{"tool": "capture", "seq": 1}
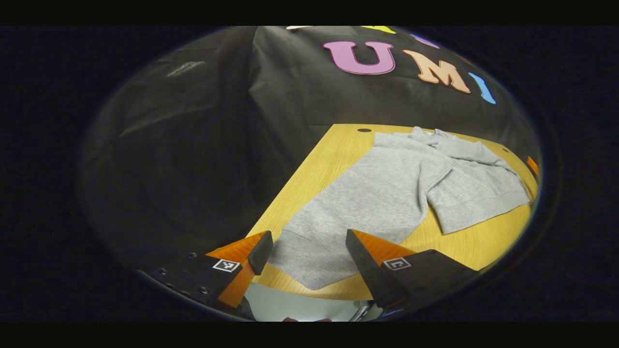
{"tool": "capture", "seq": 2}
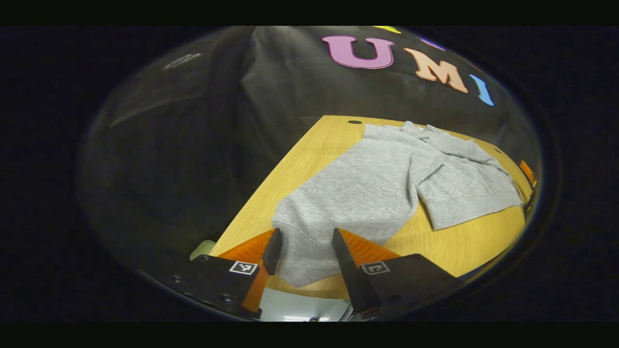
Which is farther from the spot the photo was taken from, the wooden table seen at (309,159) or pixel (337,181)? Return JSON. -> {"answer": "wooden table seen at (309,159)"}
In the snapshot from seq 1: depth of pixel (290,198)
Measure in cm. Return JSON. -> {"answer_cm": 22.9}
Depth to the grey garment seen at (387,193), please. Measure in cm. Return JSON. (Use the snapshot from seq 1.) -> {"answer_cm": 20.7}
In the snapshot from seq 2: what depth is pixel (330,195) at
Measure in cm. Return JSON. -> {"answer_cm": 19.2}
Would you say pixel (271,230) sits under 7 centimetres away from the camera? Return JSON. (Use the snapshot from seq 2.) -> {"answer": false}
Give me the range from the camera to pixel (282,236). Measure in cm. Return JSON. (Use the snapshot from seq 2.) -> {"answer_cm": 13.9}
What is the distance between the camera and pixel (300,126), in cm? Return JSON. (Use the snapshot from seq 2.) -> {"answer_cm": 73.3}
